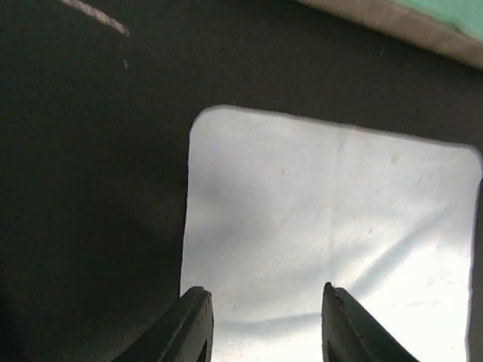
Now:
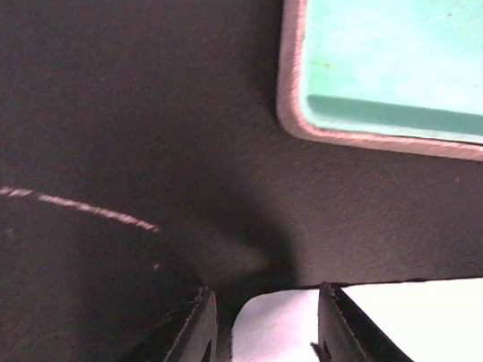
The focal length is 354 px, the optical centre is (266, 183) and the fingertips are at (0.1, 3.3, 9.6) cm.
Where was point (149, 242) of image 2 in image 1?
[121, 43]
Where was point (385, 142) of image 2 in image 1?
out of view
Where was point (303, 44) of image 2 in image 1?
out of view
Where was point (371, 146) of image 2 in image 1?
out of view
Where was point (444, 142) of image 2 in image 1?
out of view
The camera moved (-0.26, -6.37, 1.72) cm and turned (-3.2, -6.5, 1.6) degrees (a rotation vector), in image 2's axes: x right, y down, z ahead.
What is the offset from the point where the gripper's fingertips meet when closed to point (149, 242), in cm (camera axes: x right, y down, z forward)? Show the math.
Same point in image 1: (121, 43)
Lens distortion: small
Corrected for the turn = (121, 43) rotated by (3.2, 6.5, -1.6) degrees = (159, 29)
Shift in y = 29 - 242 = -213 px
Pixels from centre = 29 - 183 = -154 px
Depth = (focal length * move down - pixels from centre * move ahead) / shift = (354 * (-6.37) - (-154) * 1.72) / (-213) = (-2254.98 - (-264.88)) / (-213) = -1990.1 / (-213) = 9.3 cm
Right of the camera = (x - centre x) * depth / focal length = (149 - 266) * 9.3 / 354 = -3.1 cm
Down from the camera = (y - centre y) * depth / focal length = (242 - 183) * 9.3 / 354 = 1.6 cm
Offset = (right, down, depth) - fingertips = (-3.1, 1.6, 9.3) - (0.1, 3.3, 9.6) = (-3.2, -1.7, -0.3) cm
Between the fingers? maybe
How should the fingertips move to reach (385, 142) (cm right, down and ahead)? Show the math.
Same point in image 1: out of view, so can't triangulate
Depth: about 9.5 cm
Right of the camera = (x - centre x) * depth / focal length = (385 - 266) * 9.5 / 354 = 3.2 cm
Down from the camera = (y - centre y) * depth / focal length = (142 - 183) * 9.5 / 354 = -1.1 cm
Offset = (right, down, depth) - fingertips = (3.2, -1.1, 9.5) - (0.1, 3.3, 9.6) = (3.1, -4.4, -0.1) cm
Between the fingers? no
